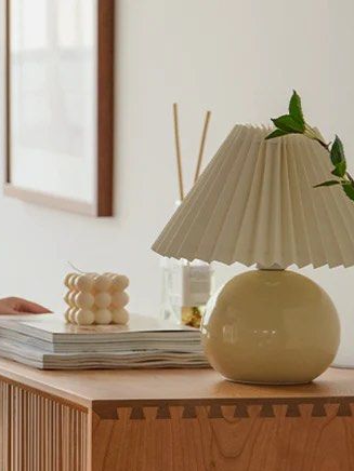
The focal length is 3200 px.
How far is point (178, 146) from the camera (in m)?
3.900
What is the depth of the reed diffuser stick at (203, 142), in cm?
387.2
